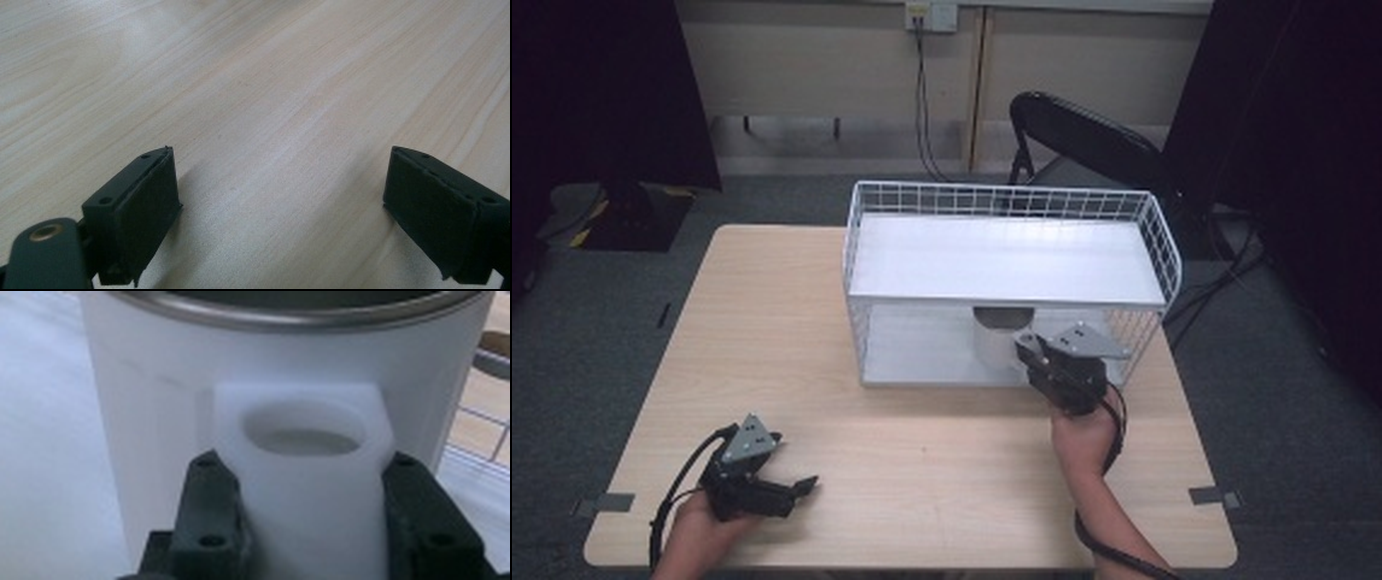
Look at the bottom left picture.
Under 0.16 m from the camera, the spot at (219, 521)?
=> yes
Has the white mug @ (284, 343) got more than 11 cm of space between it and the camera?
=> no
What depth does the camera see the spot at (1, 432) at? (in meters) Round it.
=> around 0.24 m
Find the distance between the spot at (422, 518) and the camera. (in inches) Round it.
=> around 3 in
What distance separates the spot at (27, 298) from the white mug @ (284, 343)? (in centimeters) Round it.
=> around 27 cm
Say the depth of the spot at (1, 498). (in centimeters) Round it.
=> around 21 cm
